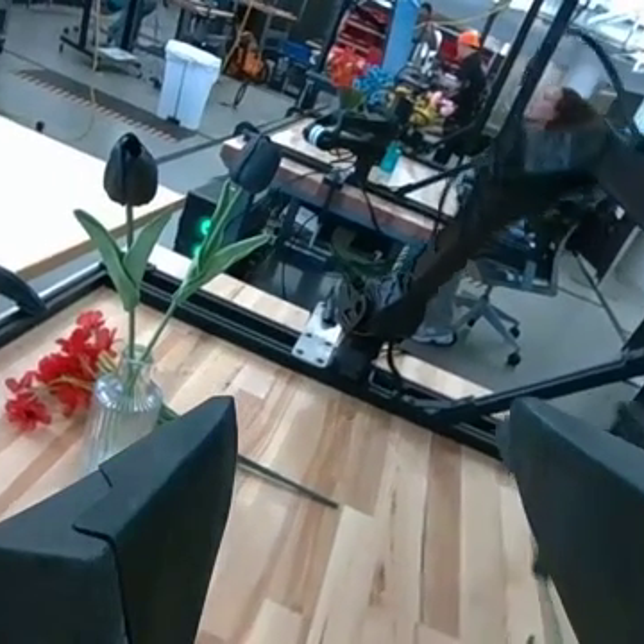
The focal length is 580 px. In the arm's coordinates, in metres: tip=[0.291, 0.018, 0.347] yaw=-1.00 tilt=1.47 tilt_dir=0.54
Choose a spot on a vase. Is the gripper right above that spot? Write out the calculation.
Vase: at (126, 403)
Spot straight below the gripper: below the picture
Gap right in the picture ≈ -0.103 m
Gap up in the picture ≈ 0.317 m
Picture right, in the arm's axes = (cos(yaw), sin(yaw)) = (cos(-1.00), sin(-1.00)) = (0.540, -0.841)
Picture up, in the arm's axes = (-sin(yaw), cos(yaw)) = (0.841, 0.540)
Move = gap right * picture right + gap up * picture up = -0.103 * (0.540, -0.841) + 0.317 * (0.841, 0.540) = (0.211, 0.258) m
Goal = tip + move = (0.291, 0.018) + (0.211, 0.258) = (0.502, 0.276) m
Distance to move = sqrt(0.211^2 + 0.258^2) = 0.333 m
Lined up (within 0.02 m)? 0.333 >= 0.02, so no
